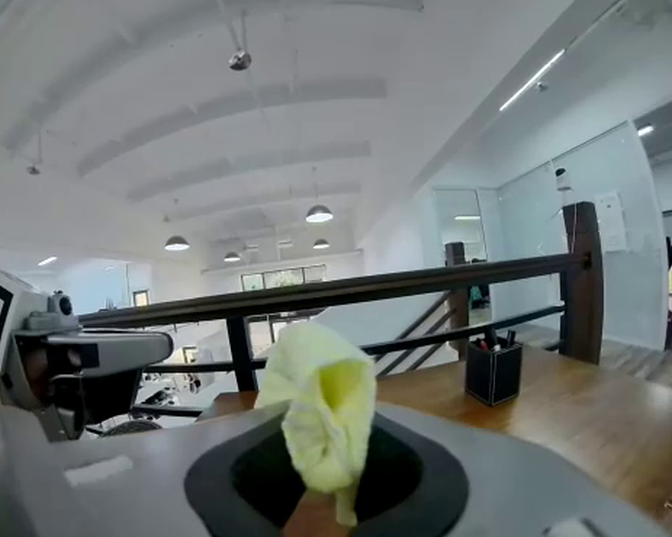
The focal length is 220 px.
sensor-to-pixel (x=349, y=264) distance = 7.51 m.
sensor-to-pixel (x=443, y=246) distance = 3.60 m.
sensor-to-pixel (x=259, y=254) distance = 7.32 m.
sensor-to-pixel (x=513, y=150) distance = 2.94 m.
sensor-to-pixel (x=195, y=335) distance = 6.66 m.
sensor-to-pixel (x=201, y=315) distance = 0.67 m.
